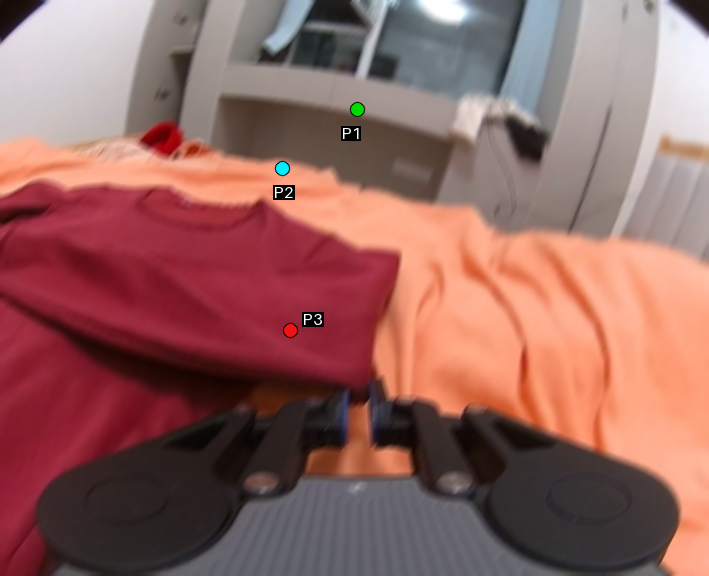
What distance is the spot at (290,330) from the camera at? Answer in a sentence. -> It's about 0.16 metres away.
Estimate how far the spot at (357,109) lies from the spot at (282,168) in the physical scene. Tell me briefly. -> 0.70 metres or so.
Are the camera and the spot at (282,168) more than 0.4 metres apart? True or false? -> true
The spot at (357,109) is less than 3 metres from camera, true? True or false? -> true
